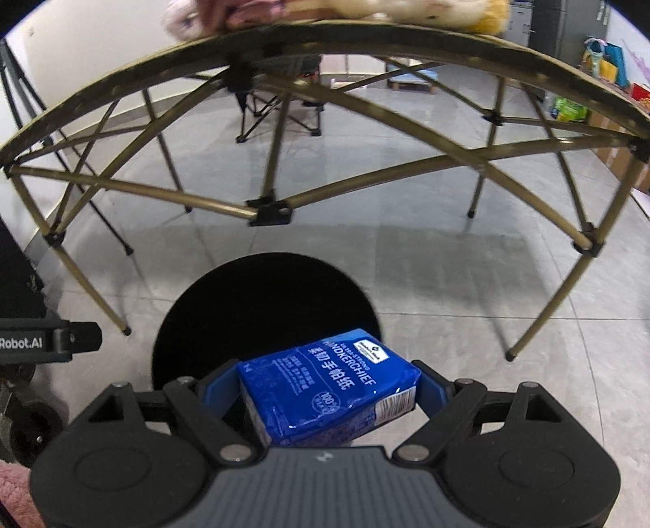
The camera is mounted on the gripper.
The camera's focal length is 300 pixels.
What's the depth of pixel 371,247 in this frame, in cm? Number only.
70.6
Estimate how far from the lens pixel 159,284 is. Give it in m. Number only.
0.670
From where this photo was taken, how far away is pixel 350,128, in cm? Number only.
112.9
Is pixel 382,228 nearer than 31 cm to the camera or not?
No
